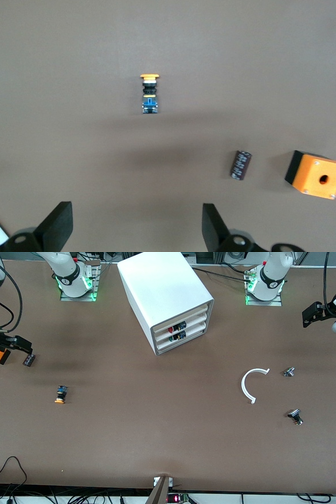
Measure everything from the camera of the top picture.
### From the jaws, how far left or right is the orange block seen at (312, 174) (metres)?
right by 0.341 metres

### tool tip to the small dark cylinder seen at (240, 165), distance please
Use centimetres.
around 38.7 centimetres

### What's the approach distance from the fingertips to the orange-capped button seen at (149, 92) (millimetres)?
around 301 millimetres

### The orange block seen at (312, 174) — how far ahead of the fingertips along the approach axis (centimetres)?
around 28.1 centimetres

